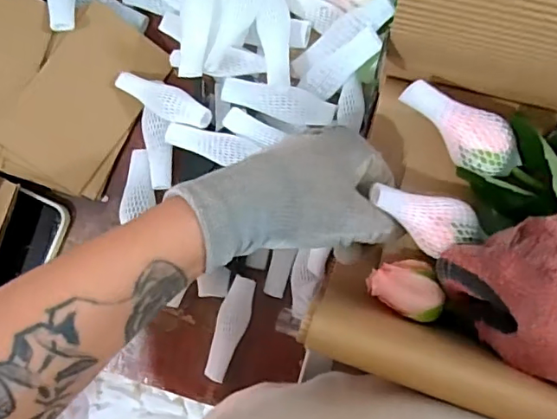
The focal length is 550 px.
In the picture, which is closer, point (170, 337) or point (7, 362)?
point (7, 362)

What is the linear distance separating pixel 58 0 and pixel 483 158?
13.34 inches

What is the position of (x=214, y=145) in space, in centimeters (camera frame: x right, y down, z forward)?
(-5.0, -4.9, 42.0)

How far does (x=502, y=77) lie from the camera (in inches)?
10.98

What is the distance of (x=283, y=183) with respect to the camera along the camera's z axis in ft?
0.932

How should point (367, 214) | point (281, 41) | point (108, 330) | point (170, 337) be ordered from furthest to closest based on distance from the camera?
point (170, 337)
point (281, 41)
point (367, 214)
point (108, 330)

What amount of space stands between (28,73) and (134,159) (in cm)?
10.7

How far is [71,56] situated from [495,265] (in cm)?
36.1

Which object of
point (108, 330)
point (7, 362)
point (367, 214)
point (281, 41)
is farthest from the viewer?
point (281, 41)

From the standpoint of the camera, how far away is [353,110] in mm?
424

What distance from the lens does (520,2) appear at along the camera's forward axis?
0.801 ft

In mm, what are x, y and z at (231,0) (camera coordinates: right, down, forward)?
(-35, -157, 411)

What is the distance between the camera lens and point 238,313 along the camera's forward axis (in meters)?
0.437

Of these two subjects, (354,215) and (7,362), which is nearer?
(7,362)

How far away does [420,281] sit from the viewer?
31.6 cm

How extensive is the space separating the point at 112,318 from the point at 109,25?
0.274 m

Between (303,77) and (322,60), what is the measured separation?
2.0 centimetres

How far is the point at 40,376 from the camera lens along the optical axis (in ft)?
0.840

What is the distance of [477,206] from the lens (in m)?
0.336

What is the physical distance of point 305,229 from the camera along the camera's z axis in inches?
11.48

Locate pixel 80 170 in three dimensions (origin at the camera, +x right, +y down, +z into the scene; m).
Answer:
(-0.165, -0.032, 0.455)

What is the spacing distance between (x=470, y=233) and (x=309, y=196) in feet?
0.316

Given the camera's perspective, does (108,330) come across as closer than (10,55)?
Yes
